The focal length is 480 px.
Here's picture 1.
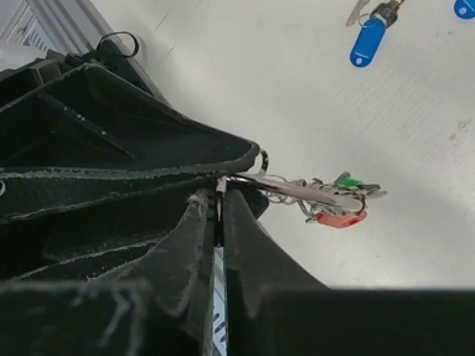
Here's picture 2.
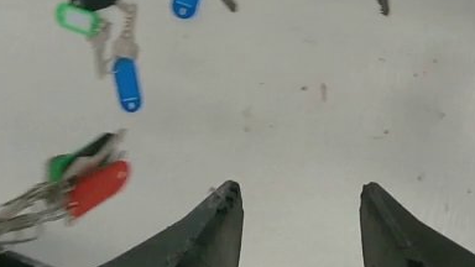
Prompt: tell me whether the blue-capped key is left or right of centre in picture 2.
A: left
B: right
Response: A: left

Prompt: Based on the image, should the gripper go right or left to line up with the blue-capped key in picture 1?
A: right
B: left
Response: A: right

